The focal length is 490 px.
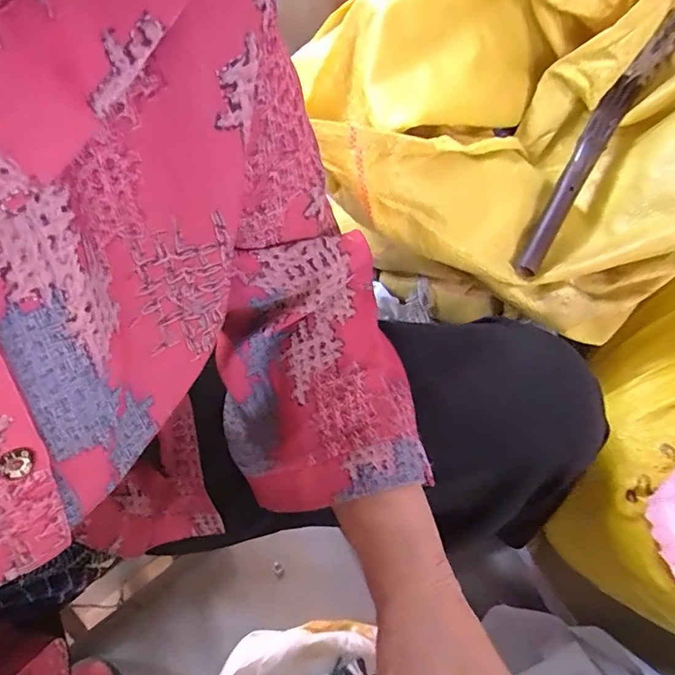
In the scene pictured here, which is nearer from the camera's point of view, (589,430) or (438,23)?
(589,430)

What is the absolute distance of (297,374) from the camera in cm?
28.5

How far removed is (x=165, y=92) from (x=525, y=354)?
10.81 inches

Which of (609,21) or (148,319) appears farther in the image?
(609,21)

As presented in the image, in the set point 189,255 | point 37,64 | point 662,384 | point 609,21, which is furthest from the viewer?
point 662,384

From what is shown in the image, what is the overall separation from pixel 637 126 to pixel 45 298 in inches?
17.26

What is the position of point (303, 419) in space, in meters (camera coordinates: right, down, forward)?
(-0.020, 0.047, 0.276)

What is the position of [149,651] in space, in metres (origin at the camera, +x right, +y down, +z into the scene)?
(-0.253, 0.423, 0.618)

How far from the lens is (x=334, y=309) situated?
0.29 metres

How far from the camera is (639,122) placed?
41.0 centimetres

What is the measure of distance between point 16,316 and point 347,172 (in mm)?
237

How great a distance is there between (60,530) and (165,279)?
12.9 centimetres

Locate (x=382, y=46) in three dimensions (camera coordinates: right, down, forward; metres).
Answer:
(0.031, -0.209, 0.374)

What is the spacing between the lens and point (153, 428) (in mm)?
260

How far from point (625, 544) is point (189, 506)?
0.33 m

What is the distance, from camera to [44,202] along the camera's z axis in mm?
165

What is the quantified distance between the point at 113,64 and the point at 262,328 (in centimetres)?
16.1

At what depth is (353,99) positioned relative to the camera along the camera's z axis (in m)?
0.41

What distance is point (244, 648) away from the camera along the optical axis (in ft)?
2.07

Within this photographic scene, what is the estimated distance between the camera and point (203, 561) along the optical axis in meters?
0.66

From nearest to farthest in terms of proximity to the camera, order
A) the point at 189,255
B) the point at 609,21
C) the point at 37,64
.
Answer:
the point at 37,64 → the point at 189,255 → the point at 609,21

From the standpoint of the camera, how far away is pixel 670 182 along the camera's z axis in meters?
0.37

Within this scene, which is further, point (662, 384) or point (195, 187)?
point (662, 384)
